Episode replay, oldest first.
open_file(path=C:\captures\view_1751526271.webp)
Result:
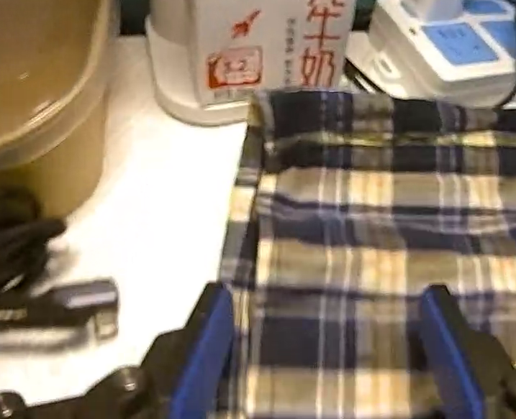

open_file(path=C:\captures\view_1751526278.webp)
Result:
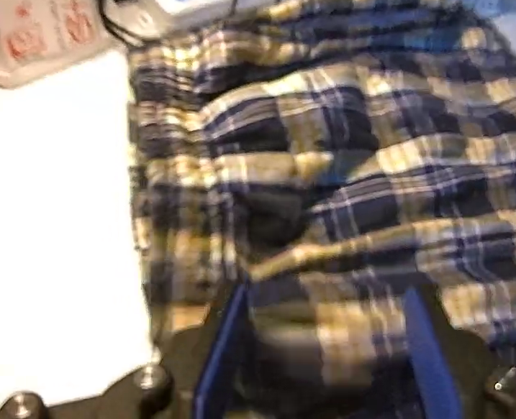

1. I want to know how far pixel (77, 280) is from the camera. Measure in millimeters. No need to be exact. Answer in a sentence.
It's about 180 millimetres away.
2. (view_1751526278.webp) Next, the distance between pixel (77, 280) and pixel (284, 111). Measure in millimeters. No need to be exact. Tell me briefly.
About 120 millimetres.
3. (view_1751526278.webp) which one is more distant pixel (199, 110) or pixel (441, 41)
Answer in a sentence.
Pixel (441, 41) is deeper.
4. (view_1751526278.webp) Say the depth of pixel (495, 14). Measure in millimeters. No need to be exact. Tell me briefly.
318 millimetres or so.
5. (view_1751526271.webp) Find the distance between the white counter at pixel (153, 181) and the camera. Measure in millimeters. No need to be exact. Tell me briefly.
About 178 millimetres.
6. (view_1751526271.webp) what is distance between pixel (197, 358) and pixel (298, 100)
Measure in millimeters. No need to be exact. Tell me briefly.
106 millimetres
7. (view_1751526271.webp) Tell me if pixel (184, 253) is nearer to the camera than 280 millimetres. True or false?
True
